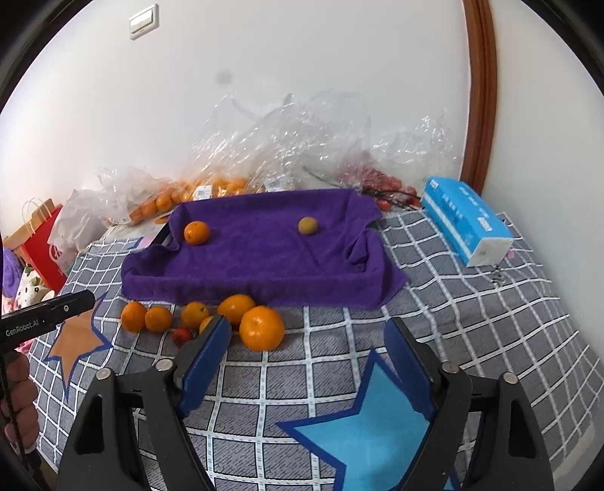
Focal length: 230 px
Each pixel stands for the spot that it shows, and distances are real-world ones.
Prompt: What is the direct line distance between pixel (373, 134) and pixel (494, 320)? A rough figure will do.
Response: 44 cm

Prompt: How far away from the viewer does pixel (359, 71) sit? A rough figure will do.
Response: 37 cm

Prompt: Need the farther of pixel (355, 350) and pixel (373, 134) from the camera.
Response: Pixel (373, 134)

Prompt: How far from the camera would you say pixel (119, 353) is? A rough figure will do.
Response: 20 cm

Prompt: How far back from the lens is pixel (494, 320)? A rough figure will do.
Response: 19 cm

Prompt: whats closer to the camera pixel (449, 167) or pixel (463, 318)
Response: Pixel (463, 318)

